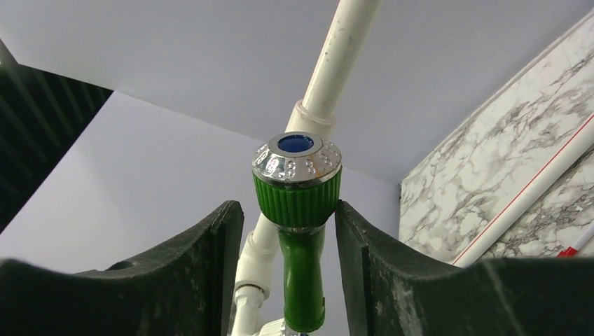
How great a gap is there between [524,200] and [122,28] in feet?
2.90

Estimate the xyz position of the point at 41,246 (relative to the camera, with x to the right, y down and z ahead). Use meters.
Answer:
(-0.567, 0.170, 0.662)

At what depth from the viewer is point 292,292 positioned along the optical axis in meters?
0.14

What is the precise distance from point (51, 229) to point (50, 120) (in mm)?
2144

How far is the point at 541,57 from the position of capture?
545 mm

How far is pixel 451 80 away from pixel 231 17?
48.2cm

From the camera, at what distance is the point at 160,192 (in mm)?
790

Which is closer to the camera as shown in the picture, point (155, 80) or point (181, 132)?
point (155, 80)

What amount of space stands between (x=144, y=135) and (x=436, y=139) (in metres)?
0.81

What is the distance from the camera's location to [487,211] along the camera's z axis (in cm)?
54.7

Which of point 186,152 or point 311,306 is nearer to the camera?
point 311,306

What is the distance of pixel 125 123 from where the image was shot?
87.0cm

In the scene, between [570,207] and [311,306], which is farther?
[570,207]

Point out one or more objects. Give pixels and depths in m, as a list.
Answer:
- silver knob [296,163]: 0.117 m

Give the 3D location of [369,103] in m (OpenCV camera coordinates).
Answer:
(0.174, -0.162, 0.748)

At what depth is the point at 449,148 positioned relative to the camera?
74.3 cm

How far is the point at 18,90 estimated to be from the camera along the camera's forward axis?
6.374 feet

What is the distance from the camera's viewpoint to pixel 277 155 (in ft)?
0.39
